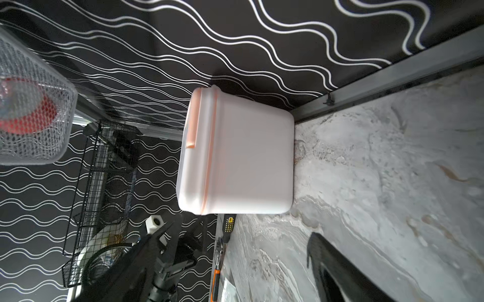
**Question:** What move in the plane normal to the approach direction makes the tool tip face the lid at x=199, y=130 head-on? Tell me briefly.
**Answer:** About 4.3 centimeters to the left and 1.7 centimeters up.

**Question:** Would the lid remain out ahead of the end effector after it moves 20 centimeters forward? Answer yes or no.
**Answer:** No.

